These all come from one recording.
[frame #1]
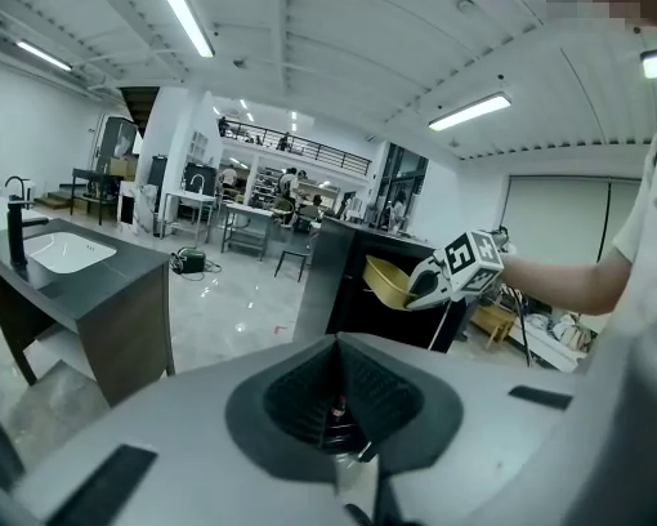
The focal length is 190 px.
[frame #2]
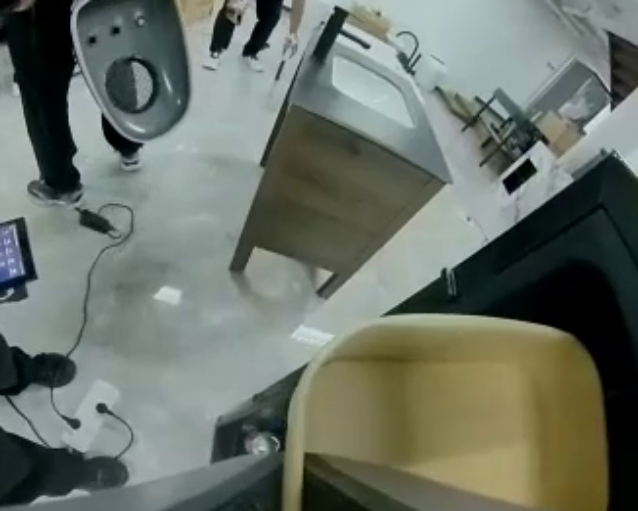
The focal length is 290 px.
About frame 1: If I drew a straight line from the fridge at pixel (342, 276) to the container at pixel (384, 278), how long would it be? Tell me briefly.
About 0.10 m apart.
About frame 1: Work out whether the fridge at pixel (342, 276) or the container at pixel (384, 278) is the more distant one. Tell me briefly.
The fridge is the more distant one.
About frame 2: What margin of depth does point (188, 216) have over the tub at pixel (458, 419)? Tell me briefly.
Looks like 1.20 m.
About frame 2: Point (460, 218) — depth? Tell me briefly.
Point (460, 218) sits about 2.57 m away.
